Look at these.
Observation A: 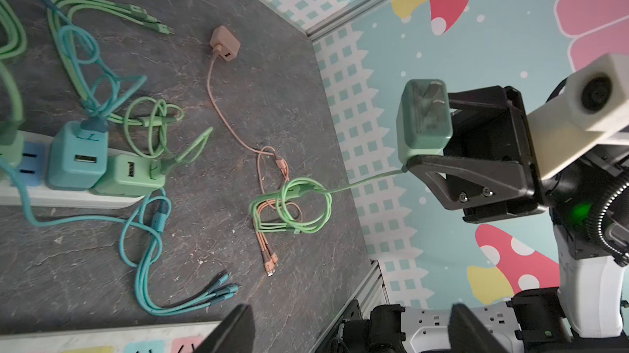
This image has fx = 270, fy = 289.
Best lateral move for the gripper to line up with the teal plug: left.
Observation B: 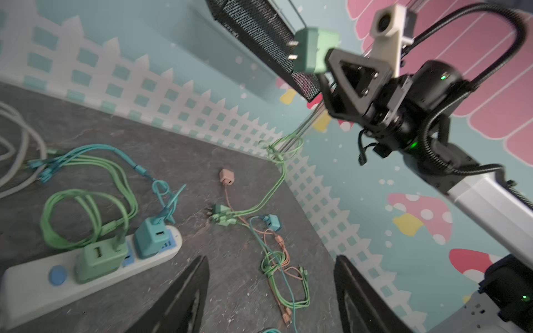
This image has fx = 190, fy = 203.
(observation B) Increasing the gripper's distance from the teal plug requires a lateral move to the right.
